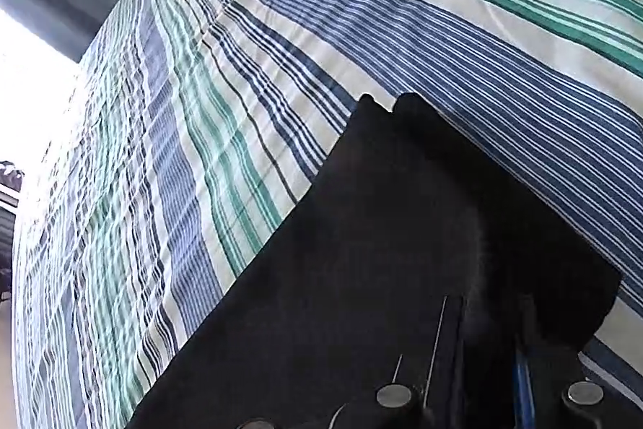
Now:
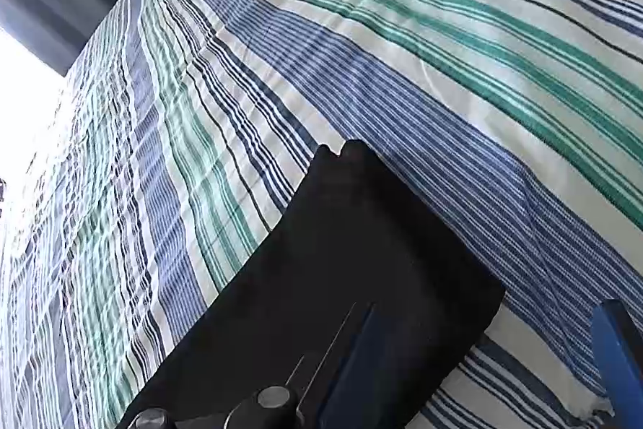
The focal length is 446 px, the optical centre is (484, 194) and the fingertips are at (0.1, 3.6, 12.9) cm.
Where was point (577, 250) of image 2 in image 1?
out of view
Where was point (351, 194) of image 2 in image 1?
[403, 158]
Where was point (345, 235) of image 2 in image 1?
[401, 209]
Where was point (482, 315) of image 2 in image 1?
[592, 312]
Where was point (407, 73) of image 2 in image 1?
[468, 16]
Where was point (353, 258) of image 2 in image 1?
[413, 238]
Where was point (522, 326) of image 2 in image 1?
[640, 325]
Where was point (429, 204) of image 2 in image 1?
[512, 171]
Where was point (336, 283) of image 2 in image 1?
[391, 271]
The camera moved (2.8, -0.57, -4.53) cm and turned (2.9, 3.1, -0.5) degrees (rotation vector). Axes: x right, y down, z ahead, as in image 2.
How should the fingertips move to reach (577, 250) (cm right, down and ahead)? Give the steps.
In image 1: out of view, so can't triangulate
Estimated depth: about 18.4 cm
Right of the camera = (x - centre x) * depth / focal length = (577 - 484) * 18.4 / 446 = 3.8 cm
Down from the camera = (y - centre y) * depth / focal length = (250 - 194) * 18.4 / 446 = 2.3 cm
Offset = (right, down, depth) - fingertips = (3.8, 2.3, 18.4) - (0.1, 3.6, 12.9) = (3.7, -1.3, 5.5) cm
Would the fingertips close on that exact spot? no
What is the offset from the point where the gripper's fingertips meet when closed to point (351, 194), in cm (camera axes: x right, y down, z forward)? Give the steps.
In image 1: (403, 158)
Lens distortion: too large to triangulate
Estimated depth: about 21.2 cm
Right of the camera: about -6.5 cm
Down from the camera: about 0.0 cm
Offset = (right, down, depth) - fingertips = (-6.5, 0.0, 21.2) - (0.1, 3.6, 12.9) = (-6.6, -3.6, 8.3) cm
Would the fingertips close on that exact spot? no
